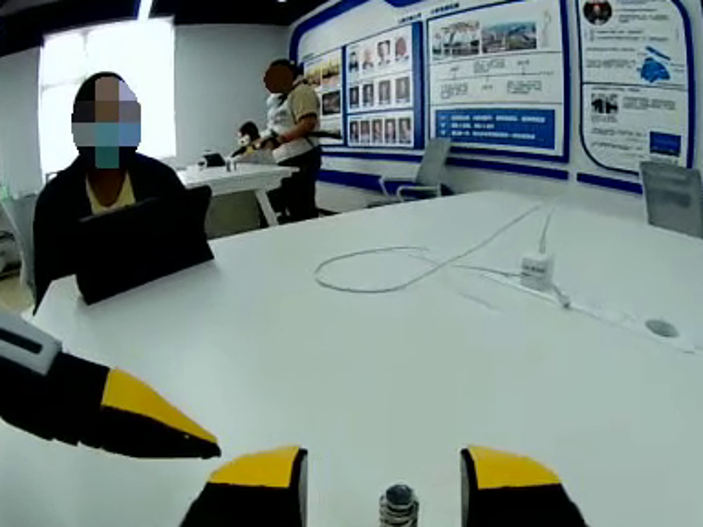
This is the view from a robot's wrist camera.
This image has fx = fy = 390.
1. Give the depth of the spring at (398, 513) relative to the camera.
121 millimeters
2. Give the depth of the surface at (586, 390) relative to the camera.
245 millimeters
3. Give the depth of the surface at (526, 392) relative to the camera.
256 millimeters
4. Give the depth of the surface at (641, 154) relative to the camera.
1544 millimeters
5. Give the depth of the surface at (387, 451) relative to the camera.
217 millimeters
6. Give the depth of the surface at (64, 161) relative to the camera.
3260 millimeters
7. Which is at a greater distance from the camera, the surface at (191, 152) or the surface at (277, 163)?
the surface at (191, 152)
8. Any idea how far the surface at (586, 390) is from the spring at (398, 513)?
207 millimeters
